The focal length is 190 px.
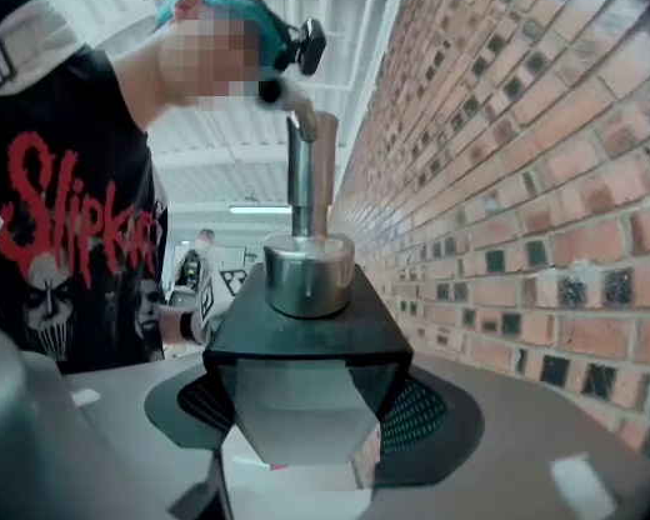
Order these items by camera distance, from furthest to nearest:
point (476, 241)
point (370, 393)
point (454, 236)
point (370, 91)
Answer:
point (370, 91)
point (454, 236)
point (476, 241)
point (370, 393)

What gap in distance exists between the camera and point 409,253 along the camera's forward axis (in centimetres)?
63.9

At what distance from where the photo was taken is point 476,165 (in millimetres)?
322

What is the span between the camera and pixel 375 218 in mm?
915

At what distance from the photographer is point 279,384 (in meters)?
0.07

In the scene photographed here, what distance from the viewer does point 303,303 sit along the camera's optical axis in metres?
0.08

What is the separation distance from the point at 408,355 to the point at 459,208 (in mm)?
469

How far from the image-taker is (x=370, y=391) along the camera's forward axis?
72 mm

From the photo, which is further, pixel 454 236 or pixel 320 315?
pixel 454 236

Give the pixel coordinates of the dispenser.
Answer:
(303,354)

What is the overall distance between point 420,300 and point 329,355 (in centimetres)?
61.6

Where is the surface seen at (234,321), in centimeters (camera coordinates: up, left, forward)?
(-2.7, 3.9, 7.5)

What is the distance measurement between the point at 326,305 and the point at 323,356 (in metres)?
0.02

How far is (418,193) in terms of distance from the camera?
554 millimetres

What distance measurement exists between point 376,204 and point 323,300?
88.5 cm

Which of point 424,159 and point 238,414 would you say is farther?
point 424,159

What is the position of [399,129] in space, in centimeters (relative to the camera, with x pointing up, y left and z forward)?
(47.5, -27.9, 58.5)

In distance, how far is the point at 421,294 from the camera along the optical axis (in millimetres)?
575
